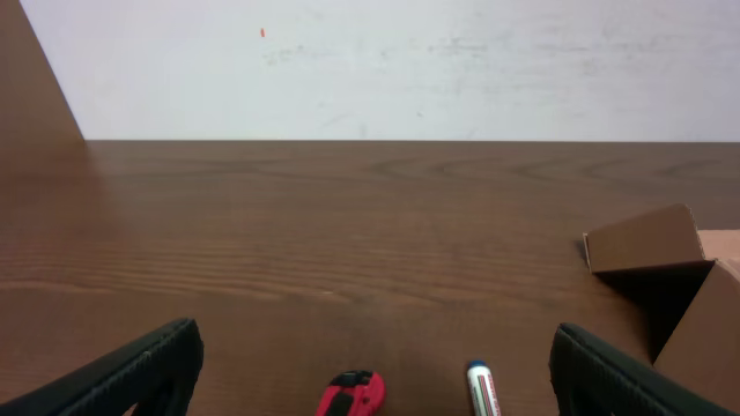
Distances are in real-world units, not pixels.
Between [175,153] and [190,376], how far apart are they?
0.577m

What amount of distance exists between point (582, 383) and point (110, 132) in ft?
2.478

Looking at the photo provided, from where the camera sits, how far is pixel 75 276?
14.06 inches

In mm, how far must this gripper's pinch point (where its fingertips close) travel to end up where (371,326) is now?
215

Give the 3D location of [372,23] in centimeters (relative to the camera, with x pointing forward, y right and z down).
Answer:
(50.7, -0.1, -25.1)

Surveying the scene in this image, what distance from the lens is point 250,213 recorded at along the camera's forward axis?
1.453ft

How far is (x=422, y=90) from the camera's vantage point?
0.549 metres

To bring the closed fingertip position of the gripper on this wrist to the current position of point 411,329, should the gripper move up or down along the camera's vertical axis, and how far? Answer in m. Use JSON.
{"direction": "down", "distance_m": 0.062}

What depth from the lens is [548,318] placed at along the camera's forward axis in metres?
0.303

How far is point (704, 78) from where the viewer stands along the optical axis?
51.1 cm

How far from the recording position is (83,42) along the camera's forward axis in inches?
21.74

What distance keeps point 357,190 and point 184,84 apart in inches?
13.08

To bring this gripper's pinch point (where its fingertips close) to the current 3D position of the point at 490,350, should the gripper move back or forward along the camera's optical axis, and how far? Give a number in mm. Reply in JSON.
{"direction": "forward", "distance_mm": 184}

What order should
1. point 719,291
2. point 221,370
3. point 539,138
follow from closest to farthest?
point 719,291 → point 221,370 → point 539,138

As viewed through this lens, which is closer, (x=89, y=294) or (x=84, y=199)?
(x=89, y=294)

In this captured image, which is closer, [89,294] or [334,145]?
[89,294]

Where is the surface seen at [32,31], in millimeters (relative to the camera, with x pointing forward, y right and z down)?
(548, -501, -261)

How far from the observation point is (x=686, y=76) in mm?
512

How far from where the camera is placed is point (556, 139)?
1.879 feet

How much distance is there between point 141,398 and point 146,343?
10 mm

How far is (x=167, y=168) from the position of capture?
549 mm

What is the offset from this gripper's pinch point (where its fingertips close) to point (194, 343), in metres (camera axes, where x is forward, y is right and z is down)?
(0.004, -0.046, 0.002)

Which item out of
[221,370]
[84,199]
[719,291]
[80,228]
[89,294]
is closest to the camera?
[719,291]

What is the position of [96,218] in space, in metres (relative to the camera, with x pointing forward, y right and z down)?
(0.441, -0.329, 0.012)

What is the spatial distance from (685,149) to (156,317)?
0.721 metres

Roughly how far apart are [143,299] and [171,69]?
0.387 metres

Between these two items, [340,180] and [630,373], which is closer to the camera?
[630,373]
